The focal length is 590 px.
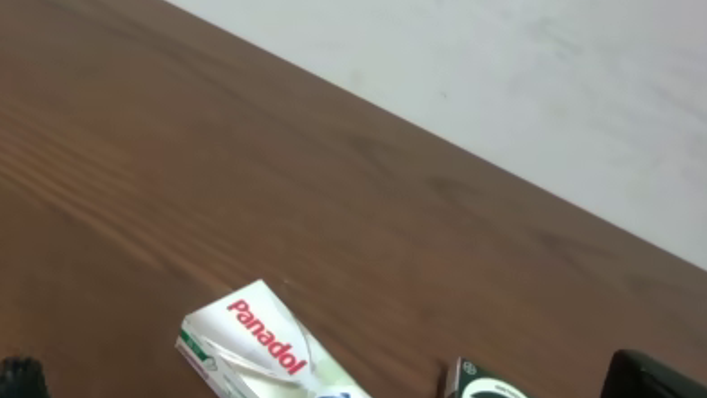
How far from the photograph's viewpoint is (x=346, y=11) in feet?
1.921

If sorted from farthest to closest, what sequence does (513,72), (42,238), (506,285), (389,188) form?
(513,72), (389,188), (506,285), (42,238)

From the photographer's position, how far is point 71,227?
0.318m

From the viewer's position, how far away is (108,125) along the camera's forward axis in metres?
0.405

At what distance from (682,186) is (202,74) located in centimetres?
48.8

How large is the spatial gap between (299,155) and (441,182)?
145mm

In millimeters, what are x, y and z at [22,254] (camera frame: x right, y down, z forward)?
(-171, 29, 290)

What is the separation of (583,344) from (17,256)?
15.02 inches

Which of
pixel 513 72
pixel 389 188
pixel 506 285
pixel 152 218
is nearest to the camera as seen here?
pixel 152 218

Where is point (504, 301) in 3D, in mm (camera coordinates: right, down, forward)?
(110, 75, 443)

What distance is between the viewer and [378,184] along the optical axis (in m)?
0.498

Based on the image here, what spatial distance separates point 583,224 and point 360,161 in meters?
0.251

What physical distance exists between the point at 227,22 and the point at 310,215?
0.970 ft

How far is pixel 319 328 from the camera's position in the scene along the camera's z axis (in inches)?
13.42

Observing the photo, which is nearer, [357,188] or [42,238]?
[42,238]

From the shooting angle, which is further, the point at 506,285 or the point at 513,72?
the point at 513,72

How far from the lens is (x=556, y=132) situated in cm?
60.8

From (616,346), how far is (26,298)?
1.334 ft

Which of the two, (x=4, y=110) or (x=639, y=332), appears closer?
(x=4, y=110)

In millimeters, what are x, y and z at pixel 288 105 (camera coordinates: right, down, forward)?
(-61, -88, 543)

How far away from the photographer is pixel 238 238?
370 millimetres

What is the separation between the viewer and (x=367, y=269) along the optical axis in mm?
404

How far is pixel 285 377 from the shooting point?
0.267 meters
